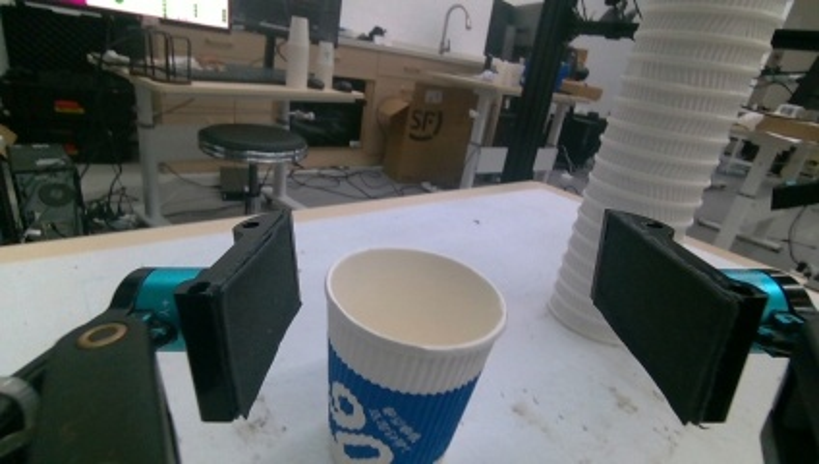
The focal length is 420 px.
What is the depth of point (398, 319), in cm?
19.7
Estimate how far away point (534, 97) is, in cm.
141.8
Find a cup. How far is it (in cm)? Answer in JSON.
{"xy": [416, 310], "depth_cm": 19.8}
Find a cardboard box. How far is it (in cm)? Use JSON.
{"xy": [431, 120], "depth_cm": 270.7}
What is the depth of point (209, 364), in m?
0.07
